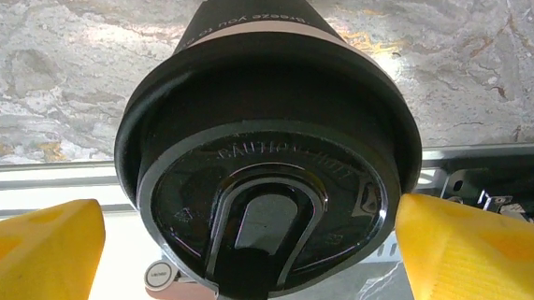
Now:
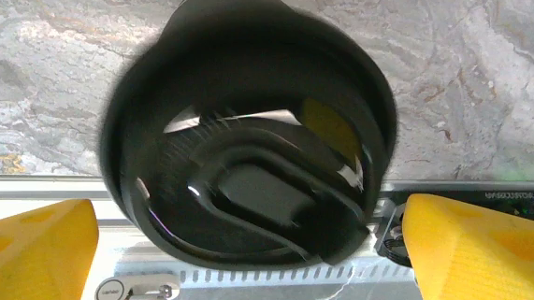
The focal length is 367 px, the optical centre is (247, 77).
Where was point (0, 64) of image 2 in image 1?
[28, 53]
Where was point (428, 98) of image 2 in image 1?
[475, 52]
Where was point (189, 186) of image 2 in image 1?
moved
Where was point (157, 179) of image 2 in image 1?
moved
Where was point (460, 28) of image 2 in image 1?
out of view
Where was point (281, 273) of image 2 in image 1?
hidden
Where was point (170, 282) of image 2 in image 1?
hidden
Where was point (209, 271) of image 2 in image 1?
hidden
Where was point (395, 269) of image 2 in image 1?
hidden
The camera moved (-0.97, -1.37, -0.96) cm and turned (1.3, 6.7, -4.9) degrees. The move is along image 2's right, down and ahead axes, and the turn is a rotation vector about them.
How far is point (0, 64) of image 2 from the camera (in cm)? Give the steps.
Match in image 1: (28, 53)
Lens distortion: small
With the camera's turn undone = (28, 53) rotated by (-1.3, -6.7, 4.9) degrees = (-31, 38)
Shift in x = -31 - 0 = -31 px
Pixels from centre = -31 - 247 = -278 px
Depth = (focal length * move right - pixels from centre * move ahead) / shift = (367 * (-0.97) - (-278) * (-0.96)) / (-31) = (-355.99 - 266.88) / (-31) = -622.87 / (-31) = 20.1 cm
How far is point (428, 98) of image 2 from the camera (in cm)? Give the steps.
Match in image 1: (475, 52)
Lens distortion: small
With the camera's turn undone = (475, 52) rotated by (-1.3, -6.7, 4.9) degrees = (420, 78)
Shift in y = 78 - 98 = -20 px
Pixels from centre = 78 - 77 = 1 px
Depth = (focal length * move down - pixels from centre * move ahead) / shift = (367 * (-1.37) - 1 * (-0.96)) / (-20) = (-502.79 - (-0.96)) / (-20) = -501.83 / (-20) = 25.1 cm
